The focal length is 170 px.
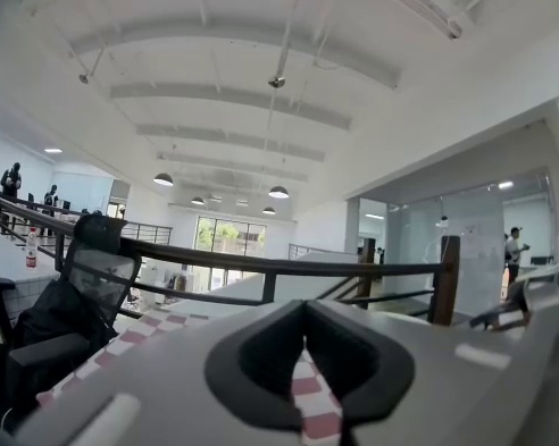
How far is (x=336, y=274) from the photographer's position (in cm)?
91.9

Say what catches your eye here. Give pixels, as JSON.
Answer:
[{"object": "cloth", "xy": [313, 407]}]

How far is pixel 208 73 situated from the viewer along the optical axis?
2.358 meters

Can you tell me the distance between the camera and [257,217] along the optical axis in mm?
5982

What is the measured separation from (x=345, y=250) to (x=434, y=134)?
110.95 inches

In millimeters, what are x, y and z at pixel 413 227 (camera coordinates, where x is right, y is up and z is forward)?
(3298, -142, 3529)

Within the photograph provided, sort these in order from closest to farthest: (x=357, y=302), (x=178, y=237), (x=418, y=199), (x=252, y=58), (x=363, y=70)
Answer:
(x=357, y=302) < (x=363, y=70) < (x=252, y=58) < (x=418, y=199) < (x=178, y=237)

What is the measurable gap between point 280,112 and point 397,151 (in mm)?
2365

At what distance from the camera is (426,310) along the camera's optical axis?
1.082 meters

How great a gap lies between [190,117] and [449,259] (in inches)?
206.68

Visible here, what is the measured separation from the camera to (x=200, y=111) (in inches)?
130.02

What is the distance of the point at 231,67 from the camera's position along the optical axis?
223.2 centimetres

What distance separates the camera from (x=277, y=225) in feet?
19.511

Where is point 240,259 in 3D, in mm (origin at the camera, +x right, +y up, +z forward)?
(-195, -181, 842)

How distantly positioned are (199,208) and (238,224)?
1559 mm

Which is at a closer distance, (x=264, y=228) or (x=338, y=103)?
(x=338, y=103)

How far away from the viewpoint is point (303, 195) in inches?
230.12

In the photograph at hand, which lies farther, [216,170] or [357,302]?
[216,170]
